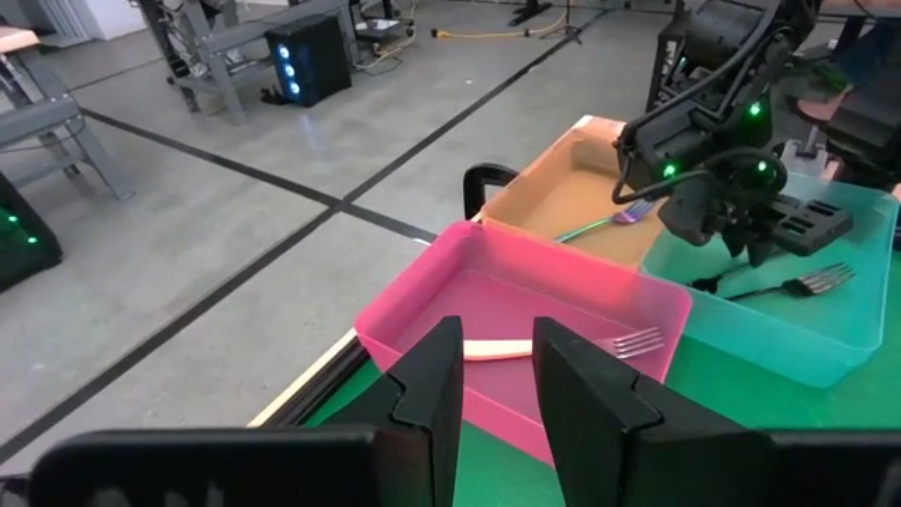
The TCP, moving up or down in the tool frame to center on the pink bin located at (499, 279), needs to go 14.7 cm down.
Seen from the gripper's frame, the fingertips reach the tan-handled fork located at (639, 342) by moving 16.6 cm to the right, 17.0 cm down and 28.6 cm forward.
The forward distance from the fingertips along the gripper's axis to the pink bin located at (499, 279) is 39.0 cm.
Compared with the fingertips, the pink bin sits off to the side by 3.9 cm to the right.
